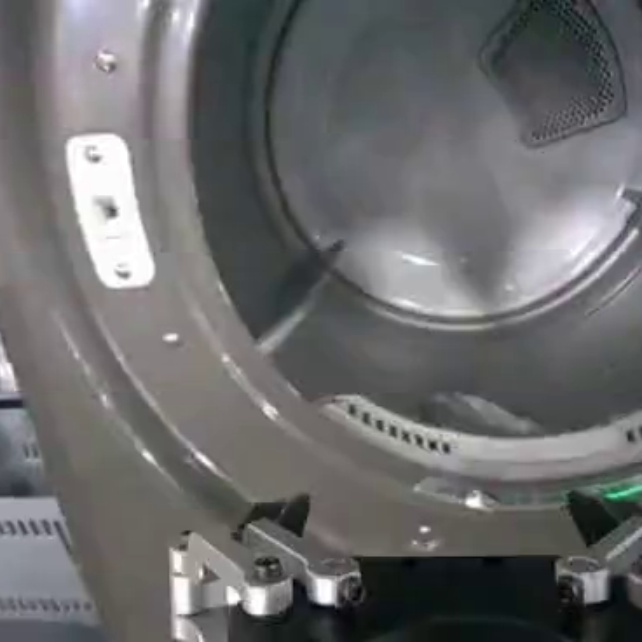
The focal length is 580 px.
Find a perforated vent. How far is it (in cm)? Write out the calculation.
Pixel: (550, 54)
Edge pixels: (498, 88), (611, 43)
Size in pixels = √((611 - 498)² + (88 - 43)²) = 122 px
Real size ≈ 1.2 cm
Distance from the camera = focal length · real size / size in pixels = 580 · 1.2 / 122 = 5.7 cm
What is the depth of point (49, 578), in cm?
4.8
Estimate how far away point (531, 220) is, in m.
0.065
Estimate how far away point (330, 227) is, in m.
0.067
